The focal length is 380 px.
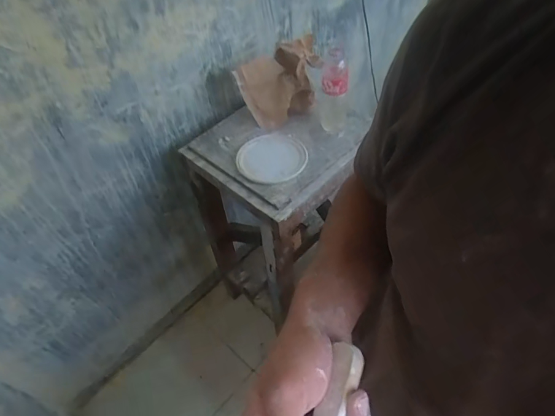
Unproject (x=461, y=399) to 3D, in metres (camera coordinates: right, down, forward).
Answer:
(0.137, 0.143, 0.282)

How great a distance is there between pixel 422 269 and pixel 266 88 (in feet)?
2.856

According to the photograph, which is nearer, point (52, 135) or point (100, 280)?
point (52, 135)

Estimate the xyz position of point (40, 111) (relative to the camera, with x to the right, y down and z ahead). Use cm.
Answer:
(-50.4, -20.5, 80.8)

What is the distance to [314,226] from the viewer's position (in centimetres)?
152.1

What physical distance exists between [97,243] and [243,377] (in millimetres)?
757

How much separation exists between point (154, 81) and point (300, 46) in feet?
1.349

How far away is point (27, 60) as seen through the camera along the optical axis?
2.386 feet

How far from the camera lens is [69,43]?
30.86 inches

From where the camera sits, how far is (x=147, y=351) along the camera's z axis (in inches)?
58.57

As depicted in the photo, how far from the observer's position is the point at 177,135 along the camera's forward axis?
111.7 centimetres

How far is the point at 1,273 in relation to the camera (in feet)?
2.998

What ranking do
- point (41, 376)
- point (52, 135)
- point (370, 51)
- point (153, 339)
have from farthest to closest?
point (370, 51) → point (153, 339) → point (41, 376) → point (52, 135)

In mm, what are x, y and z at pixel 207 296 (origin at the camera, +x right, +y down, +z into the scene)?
(-305, 385, 1645)

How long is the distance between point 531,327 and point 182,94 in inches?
40.79

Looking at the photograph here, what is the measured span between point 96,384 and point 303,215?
1047 mm

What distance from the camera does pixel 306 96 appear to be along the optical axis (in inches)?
40.90

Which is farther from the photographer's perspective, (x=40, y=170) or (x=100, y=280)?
(x=100, y=280)

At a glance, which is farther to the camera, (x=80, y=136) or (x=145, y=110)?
(x=145, y=110)

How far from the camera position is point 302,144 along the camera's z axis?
1010 millimetres

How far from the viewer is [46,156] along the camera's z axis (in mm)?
864

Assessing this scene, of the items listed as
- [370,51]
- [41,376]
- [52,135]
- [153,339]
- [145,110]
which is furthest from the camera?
[370,51]

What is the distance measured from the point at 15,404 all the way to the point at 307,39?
4.152ft
